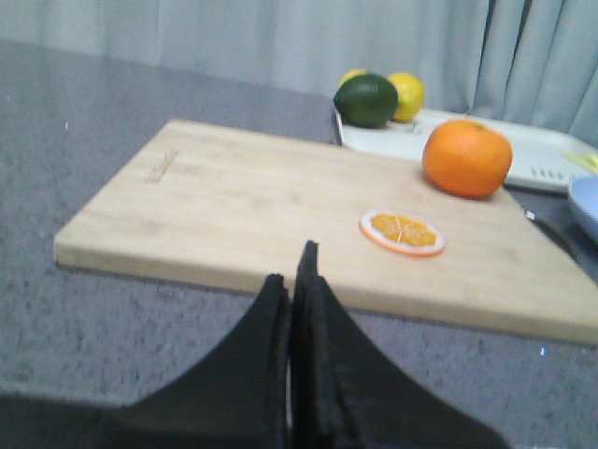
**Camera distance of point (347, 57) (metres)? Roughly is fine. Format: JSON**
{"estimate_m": 0.75}

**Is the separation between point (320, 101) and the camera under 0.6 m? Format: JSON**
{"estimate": false}

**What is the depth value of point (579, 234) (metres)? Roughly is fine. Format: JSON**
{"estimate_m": 0.42}

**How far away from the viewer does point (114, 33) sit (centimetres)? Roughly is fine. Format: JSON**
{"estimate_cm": 73}

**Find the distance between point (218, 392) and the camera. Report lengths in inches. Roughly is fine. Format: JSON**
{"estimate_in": 3}

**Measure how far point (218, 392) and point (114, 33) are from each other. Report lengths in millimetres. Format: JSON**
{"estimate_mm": 781}

